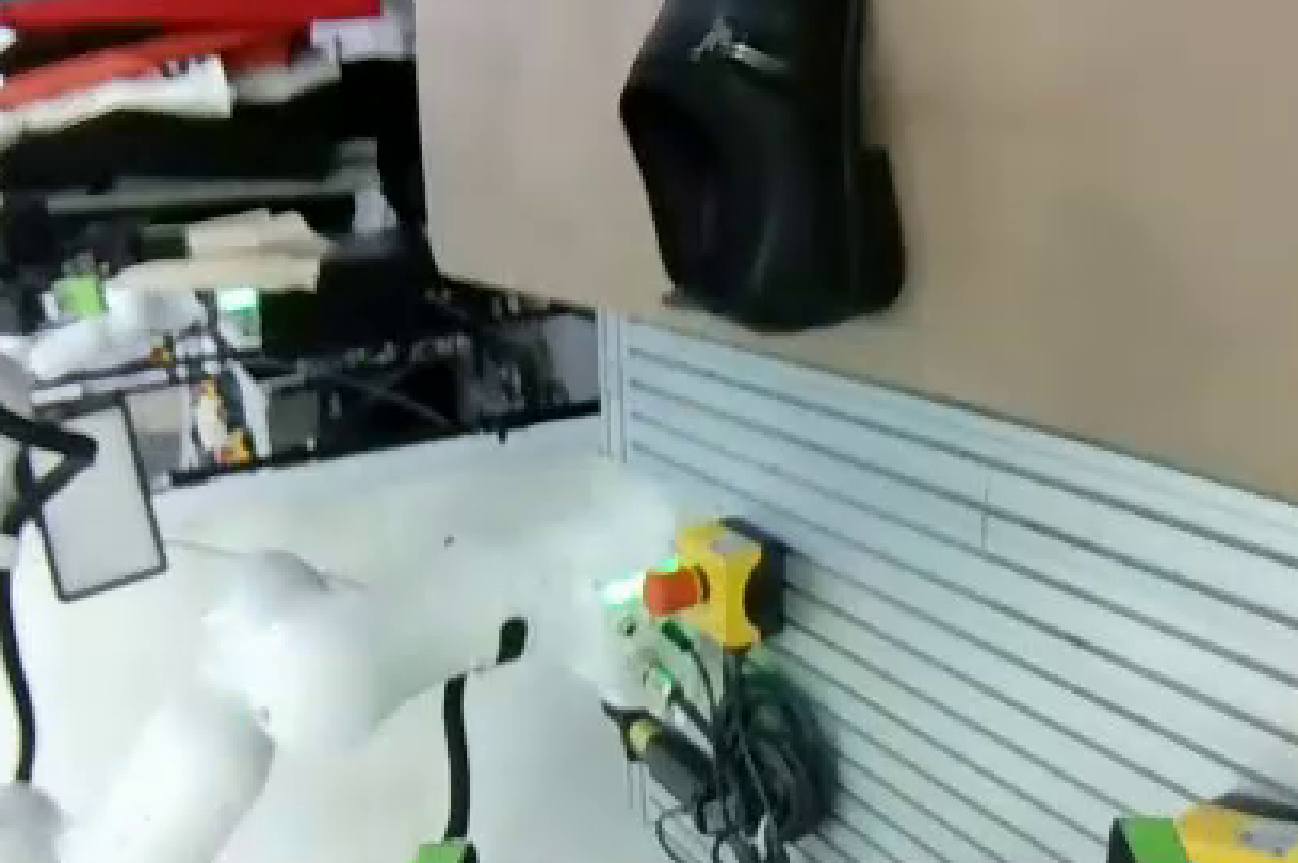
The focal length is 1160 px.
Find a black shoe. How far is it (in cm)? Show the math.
Location: (772, 206)
Opposite edges: (627, 85), (862, 53)
Span in the image = sqrt((862 - 627)^2 + (85 - 53)^2) = 237 px
Physical span: about 10.6 cm
Distance from the camera = focal length * physical span / span in the image = 1160 * 10.6 / 237 = 51.9 cm
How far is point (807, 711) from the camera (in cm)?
92.8
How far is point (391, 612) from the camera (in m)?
0.888
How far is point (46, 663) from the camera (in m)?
1.094
